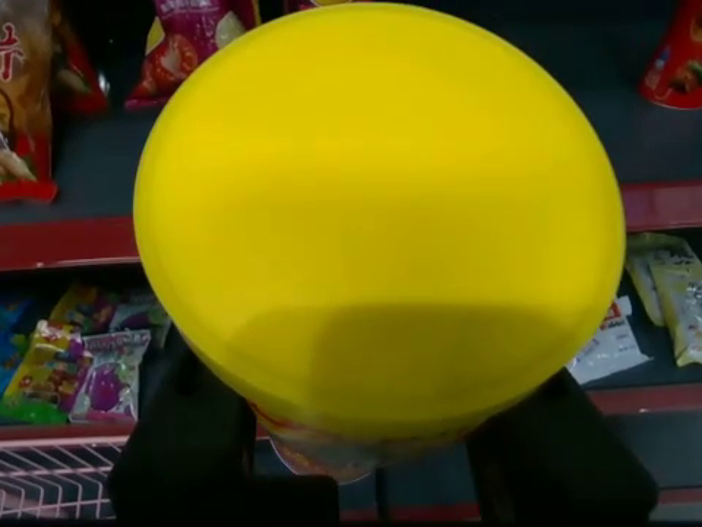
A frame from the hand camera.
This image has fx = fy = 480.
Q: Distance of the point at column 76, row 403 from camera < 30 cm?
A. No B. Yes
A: A
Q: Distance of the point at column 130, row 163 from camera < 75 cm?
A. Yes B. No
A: A
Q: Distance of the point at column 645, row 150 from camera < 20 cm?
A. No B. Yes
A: A
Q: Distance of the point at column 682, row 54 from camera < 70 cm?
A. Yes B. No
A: A
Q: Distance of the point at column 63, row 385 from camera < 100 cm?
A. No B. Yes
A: B
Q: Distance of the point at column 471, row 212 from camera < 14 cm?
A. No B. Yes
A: B
